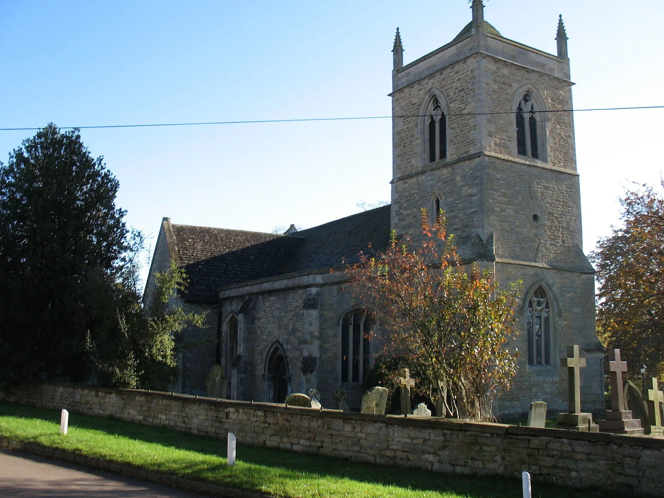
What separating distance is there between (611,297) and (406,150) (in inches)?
453

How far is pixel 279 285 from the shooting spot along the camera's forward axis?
2433cm

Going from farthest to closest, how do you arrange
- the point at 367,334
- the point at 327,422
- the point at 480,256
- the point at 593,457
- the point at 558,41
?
the point at 558,41
the point at 480,256
the point at 367,334
the point at 327,422
the point at 593,457

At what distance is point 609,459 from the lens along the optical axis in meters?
8.20

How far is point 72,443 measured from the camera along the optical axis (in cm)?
1217

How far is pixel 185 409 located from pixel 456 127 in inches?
531

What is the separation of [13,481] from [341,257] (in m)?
16.8

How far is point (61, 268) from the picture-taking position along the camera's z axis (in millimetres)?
21096

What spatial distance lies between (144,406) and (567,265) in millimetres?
14432

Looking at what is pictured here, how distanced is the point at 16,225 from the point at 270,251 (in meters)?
12.6

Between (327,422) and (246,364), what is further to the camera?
(246,364)

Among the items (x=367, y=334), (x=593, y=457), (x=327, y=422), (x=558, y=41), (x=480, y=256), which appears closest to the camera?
(x=593, y=457)

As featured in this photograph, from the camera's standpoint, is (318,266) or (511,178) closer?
(511,178)

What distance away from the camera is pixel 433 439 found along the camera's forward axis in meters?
9.96

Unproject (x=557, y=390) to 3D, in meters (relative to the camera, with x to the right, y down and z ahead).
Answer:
(7.30, 4.57, 20.33)

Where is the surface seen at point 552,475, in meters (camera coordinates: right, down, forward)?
(3.06, 3.15, 8.70)

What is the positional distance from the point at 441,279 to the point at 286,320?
39.0 feet

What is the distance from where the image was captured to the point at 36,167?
22.2 metres

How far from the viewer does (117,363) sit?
673 inches

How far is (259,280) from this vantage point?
25371 mm

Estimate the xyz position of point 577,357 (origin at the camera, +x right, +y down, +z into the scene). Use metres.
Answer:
(4.44, 1.96, 11.32)

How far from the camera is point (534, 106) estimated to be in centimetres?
2275
